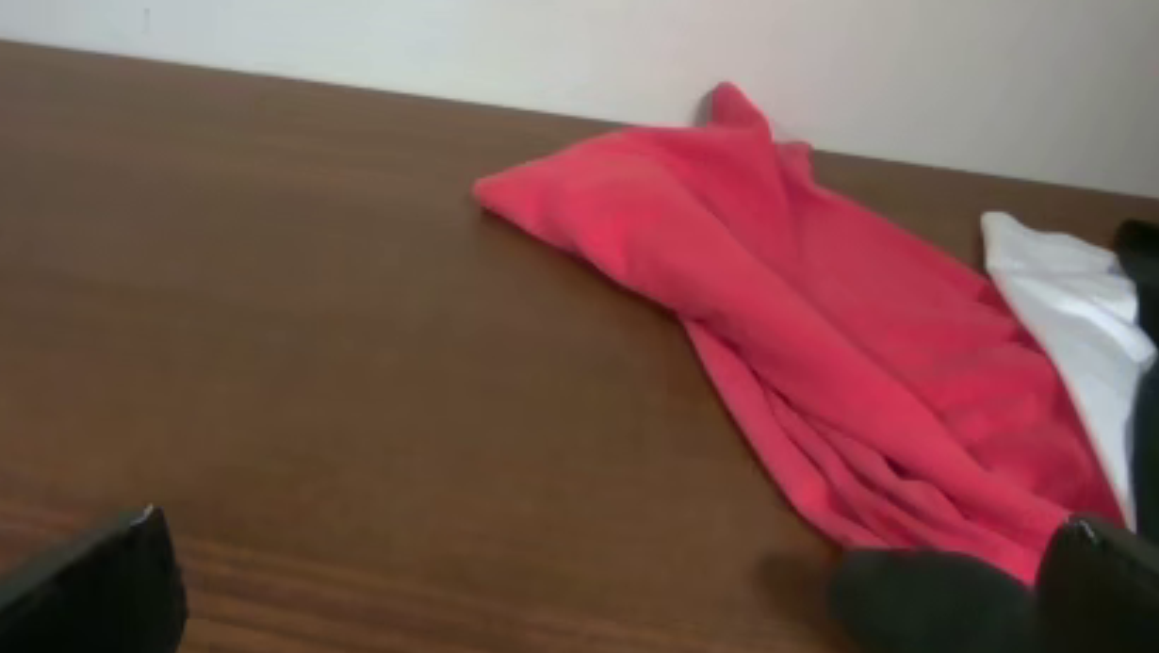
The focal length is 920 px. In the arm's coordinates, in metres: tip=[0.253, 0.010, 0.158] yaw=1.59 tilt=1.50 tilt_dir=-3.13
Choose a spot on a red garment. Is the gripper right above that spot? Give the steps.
Red garment: at (863, 397)
Spot straight below the gripper: below the picture
Error right in the picture ~ 0.114 m
Error up in the picture ~ 0.215 m
Picture right, in the arm's axes = (cos(yaw), sin(yaw)) = (cos(1.59), sin(1.59)) = (-0.019, 1.000)
Picture up, in the arm's axes = (-sin(yaw), cos(yaw)) = (-1.000, -0.019)
Move = error right * picture right + error up * picture up = 0.114 * (-0.019, 1.000) + 0.215 * (-1.000, -0.019) = (-0.217, 0.110) m
New position = tip + move = (0.253, 0.010) + (-0.217, 0.110) = (0.036, 0.120) m
Distance to move = sqrt((-0.217)**2 + 0.110**2) = 0.243 m
Lined up (within 0.02 m)? 0.243 >= 0.02, so no
